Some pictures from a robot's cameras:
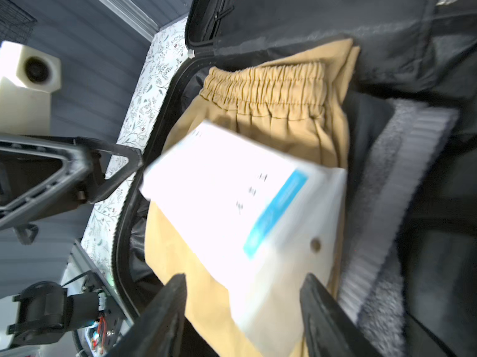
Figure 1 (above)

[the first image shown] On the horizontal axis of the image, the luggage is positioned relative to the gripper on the right.
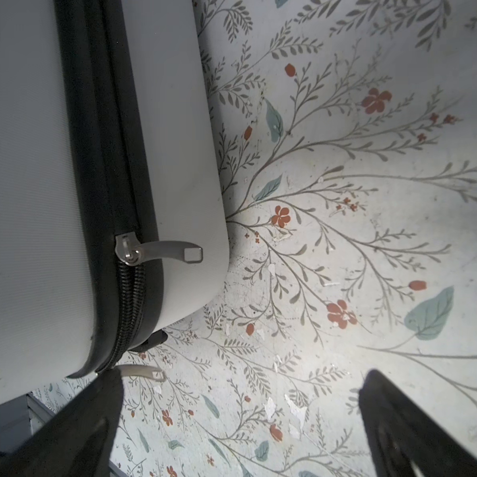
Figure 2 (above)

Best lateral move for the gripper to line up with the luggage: left.
